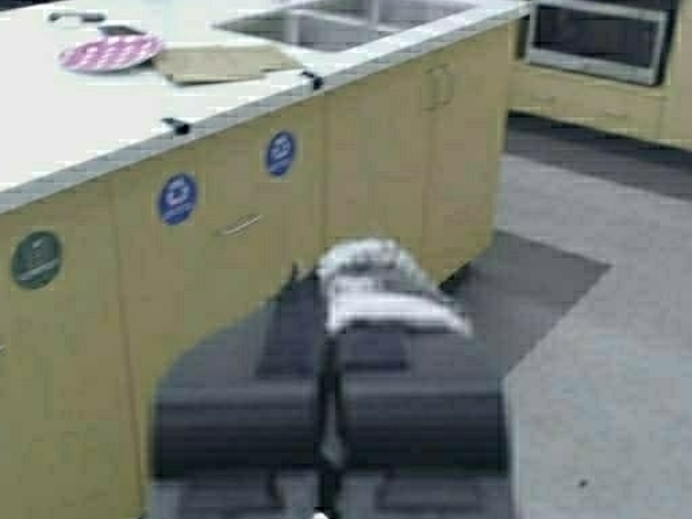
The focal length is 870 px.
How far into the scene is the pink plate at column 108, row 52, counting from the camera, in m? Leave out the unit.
1.740
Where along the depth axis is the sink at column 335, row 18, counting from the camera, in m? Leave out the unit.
2.170
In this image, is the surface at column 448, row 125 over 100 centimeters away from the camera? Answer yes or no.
yes
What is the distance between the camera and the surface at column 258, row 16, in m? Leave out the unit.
2.175
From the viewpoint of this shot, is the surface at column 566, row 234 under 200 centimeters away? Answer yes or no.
no
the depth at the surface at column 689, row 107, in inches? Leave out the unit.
142.0
